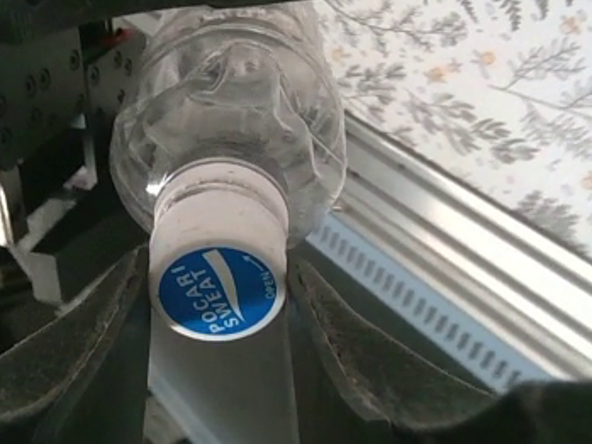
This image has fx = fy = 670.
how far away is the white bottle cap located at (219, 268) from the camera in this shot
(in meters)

The depth is 0.131 m.

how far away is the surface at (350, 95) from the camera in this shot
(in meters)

The depth is 0.564 m.

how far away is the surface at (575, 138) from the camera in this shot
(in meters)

The depth is 0.442 m.

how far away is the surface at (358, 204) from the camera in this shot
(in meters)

The depth is 0.586 m.

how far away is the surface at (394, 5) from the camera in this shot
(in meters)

The depth is 0.512 m.

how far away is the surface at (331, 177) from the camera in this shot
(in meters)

The depth is 0.181 m.

